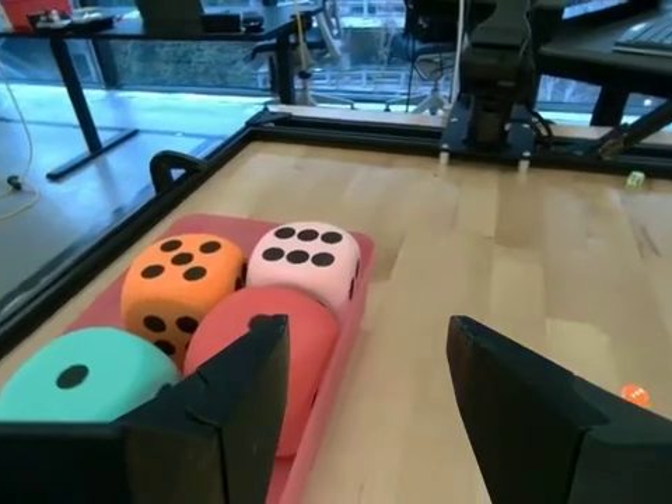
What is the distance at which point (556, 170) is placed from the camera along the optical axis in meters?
0.617

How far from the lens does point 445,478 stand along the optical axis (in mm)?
275

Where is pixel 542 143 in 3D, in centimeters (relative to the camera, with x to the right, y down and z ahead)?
(28.7, -15.1, 63.9)

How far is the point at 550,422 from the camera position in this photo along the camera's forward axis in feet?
0.214

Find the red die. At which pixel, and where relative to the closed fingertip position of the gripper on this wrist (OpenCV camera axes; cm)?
(314, 340), offset (-2.0, 3.0, 14.8)

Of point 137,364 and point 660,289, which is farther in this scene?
point 660,289

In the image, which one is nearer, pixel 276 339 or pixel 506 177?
pixel 276 339

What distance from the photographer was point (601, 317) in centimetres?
38.6

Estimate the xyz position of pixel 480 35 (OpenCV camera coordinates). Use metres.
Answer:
(0.183, -0.274, 0.578)

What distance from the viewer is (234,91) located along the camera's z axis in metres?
3.447

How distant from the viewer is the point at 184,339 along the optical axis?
1.032 feet

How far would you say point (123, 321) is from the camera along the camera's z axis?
0.322 metres

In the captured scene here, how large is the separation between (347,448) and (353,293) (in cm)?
10.5

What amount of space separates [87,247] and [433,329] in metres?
0.350

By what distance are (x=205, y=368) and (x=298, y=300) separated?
210 mm

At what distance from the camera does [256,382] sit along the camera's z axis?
73 millimetres

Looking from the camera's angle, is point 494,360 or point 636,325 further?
point 636,325

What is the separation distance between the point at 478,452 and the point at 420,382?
0.826 feet
